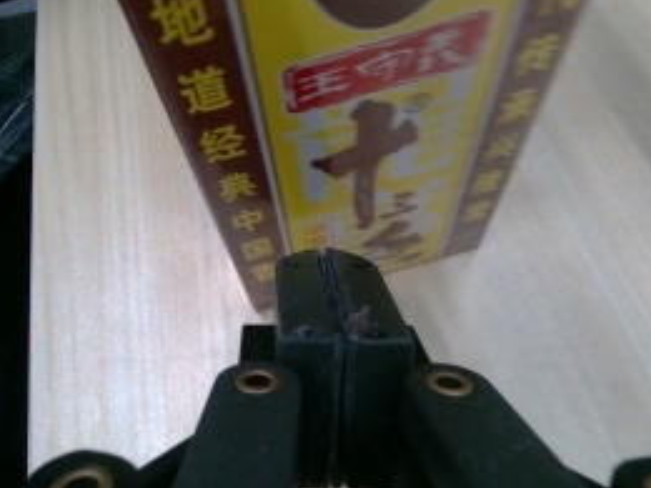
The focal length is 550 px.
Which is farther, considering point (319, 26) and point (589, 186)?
point (589, 186)

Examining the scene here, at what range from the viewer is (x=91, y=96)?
17.5 centimetres

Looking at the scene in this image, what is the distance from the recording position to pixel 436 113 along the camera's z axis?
9.0 cm

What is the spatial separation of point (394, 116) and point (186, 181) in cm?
8.6

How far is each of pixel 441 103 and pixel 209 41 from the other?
40mm

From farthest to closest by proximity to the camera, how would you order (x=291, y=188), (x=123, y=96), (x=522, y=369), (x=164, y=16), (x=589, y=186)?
1. (x=123, y=96)
2. (x=589, y=186)
3. (x=522, y=369)
4. (x=291, y=188)
5. (x=164, y=16)

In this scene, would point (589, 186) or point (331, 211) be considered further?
point (589, 186)

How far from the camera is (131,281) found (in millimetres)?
141

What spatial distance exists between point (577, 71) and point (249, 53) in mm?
132

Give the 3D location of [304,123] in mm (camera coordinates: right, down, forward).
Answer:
(-3, -18, 82)

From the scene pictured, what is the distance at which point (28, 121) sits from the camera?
22.4cm

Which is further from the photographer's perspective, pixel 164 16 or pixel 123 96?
pixel 123 96

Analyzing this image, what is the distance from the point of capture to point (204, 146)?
0.079m

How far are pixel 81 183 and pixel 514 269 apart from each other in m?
0.123

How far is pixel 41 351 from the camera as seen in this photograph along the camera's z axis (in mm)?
131

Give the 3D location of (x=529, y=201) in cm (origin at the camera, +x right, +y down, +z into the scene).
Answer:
(5.2, -1.1, 14.7)

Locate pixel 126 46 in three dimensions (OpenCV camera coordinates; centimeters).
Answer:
(-7.0, -7.0, 18.6)

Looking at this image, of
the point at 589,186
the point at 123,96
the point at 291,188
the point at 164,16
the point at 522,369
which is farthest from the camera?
the point at 123,96

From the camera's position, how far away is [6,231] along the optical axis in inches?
7.57

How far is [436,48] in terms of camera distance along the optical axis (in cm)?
7.8

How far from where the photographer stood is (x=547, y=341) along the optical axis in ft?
0.421

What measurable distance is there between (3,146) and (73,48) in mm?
59

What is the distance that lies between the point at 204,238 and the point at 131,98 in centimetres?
6.2
